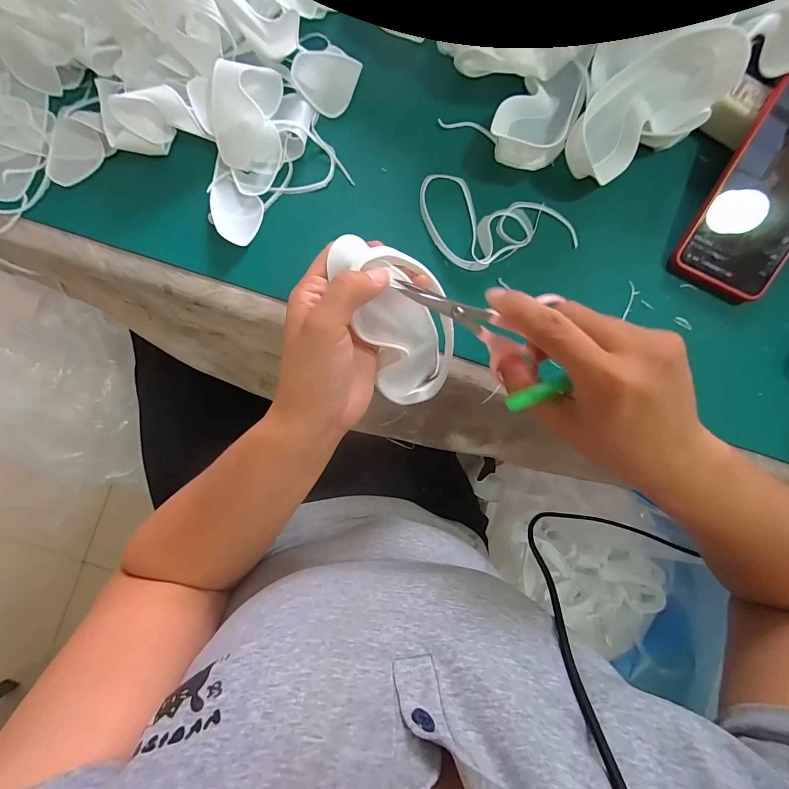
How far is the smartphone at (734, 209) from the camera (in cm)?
29.0
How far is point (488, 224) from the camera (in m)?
0.308
